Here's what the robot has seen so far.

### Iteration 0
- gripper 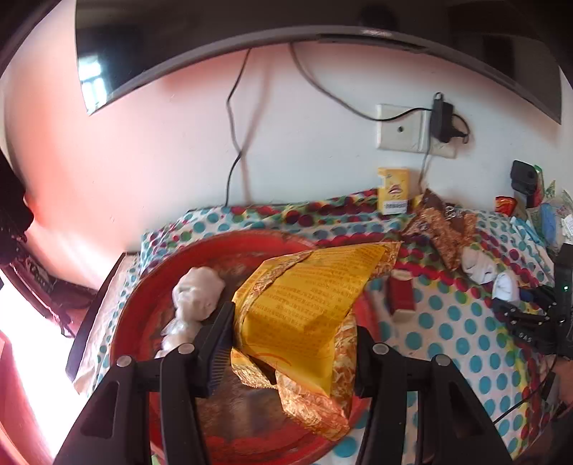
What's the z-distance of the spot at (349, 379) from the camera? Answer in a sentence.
The spot at (349, 379) sits about 0.067 metres away.
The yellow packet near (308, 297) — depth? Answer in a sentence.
Its depth is about 0.093 metres.

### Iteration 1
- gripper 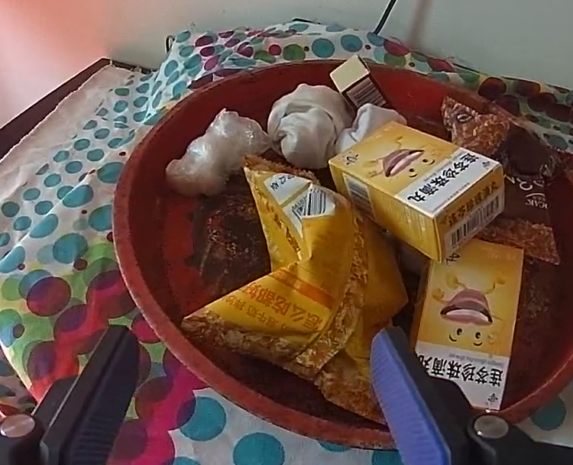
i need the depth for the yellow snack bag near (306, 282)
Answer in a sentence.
The camera is 0.201 metres from the yellow snack bag near (306, 282).
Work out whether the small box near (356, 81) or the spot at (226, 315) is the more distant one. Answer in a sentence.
The small box near (356, 81), it's more distant.
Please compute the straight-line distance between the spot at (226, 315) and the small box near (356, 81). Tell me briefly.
Somewhere around 0.210 metres.
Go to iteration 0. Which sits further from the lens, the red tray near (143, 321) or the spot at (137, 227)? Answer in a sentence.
The spot at (137, 227) lies farther out.
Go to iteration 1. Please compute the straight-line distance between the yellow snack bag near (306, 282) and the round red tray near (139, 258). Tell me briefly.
roughly 0.098 metres
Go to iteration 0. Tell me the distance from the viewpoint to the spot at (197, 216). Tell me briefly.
0.428 metres, roughly.
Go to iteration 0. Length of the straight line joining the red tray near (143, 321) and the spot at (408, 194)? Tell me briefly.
Somewhere around 0.523 metres.
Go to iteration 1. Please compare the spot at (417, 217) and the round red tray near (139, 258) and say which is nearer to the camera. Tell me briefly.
the spot at (417, 217)
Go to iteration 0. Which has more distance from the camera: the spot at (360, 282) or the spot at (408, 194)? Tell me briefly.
Probably the spot at (408, 194).
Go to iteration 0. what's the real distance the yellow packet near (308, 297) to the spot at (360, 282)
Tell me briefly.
Estimated: 0.024 metres.
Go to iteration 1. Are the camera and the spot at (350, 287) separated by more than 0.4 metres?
no
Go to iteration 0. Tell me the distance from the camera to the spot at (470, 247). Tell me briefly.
0.244 metres or so.
